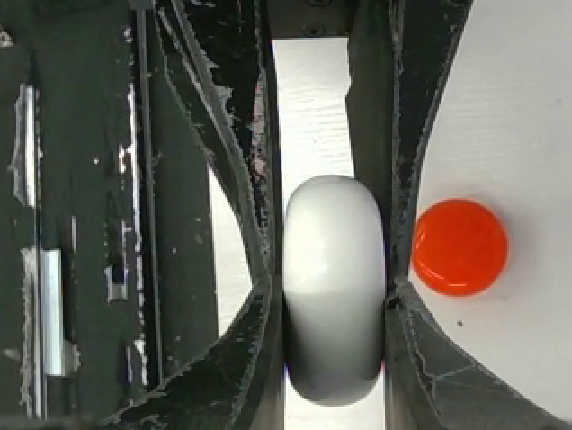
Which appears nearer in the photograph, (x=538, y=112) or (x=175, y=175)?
(x=538, y=112)

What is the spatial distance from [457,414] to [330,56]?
1.071 feet

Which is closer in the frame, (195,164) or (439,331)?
(439,331)

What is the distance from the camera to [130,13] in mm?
415

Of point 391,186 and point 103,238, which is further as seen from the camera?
point 103,238

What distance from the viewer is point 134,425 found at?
75mm

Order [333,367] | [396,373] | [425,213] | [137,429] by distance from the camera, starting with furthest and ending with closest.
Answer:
[425,213]
[333,367]
[396,373]
[137,429]

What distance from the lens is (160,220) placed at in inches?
15.70

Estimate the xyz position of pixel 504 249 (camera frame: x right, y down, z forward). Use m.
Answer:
(0.107, 0.017, 0.335)

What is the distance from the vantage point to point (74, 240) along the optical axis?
0.405 meters

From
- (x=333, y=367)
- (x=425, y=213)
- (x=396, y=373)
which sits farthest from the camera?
(x=425, y=213)

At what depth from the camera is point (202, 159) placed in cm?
39.7

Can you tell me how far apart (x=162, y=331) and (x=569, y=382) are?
21.4 centimetres

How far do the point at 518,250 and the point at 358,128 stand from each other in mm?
203

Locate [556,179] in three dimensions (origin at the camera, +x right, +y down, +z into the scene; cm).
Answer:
(13.8, -1.8, 34.7)

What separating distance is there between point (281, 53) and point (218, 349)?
309 mm

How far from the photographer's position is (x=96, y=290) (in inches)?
15.67

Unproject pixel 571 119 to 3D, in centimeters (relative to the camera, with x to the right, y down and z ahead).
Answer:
(14.6, -4.9, 34.9)

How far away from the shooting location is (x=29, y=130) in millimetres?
417

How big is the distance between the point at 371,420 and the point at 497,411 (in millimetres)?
291

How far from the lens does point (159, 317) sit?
1.285 feet

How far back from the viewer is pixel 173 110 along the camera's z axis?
406mm

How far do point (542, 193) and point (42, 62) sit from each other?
0.959ft
